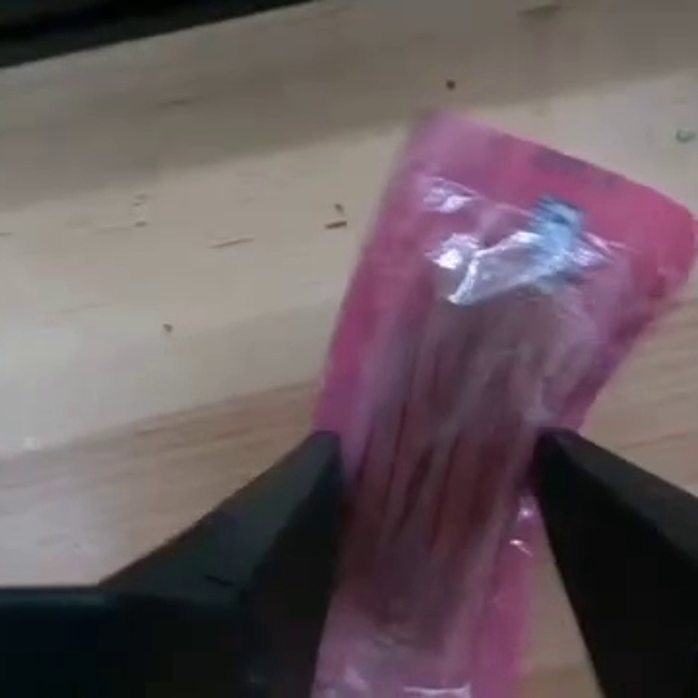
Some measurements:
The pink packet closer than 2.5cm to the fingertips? No.
